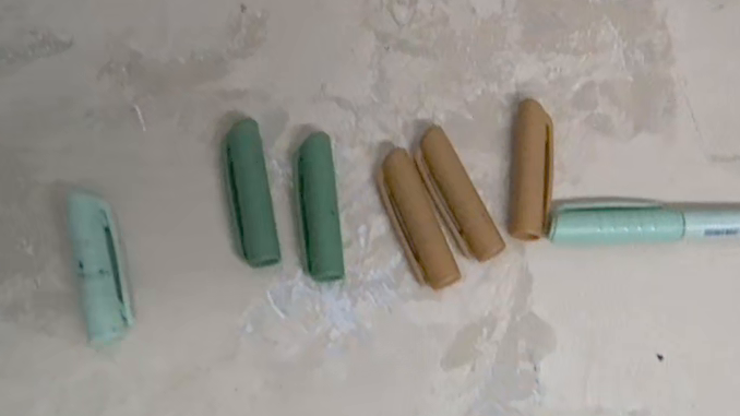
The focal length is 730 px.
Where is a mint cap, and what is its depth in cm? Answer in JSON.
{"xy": [102, 269], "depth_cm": 28.4}
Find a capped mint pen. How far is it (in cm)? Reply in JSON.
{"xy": [699, 225], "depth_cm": 31.5}
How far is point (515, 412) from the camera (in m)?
0.298
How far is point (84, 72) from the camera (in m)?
0.312
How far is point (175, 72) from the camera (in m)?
0.317
